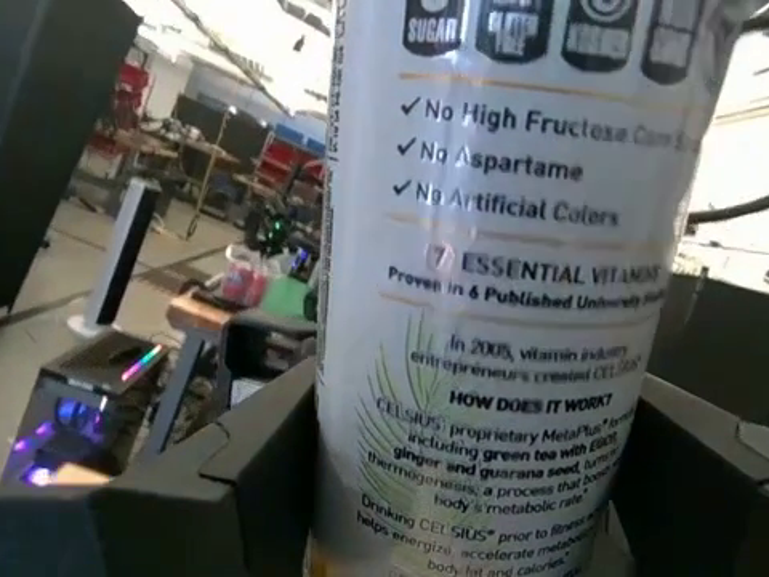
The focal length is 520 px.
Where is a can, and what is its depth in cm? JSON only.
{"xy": [510, 169], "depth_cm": 5.9}
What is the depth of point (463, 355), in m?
0.065
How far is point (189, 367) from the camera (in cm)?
157.9
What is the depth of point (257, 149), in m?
4.682
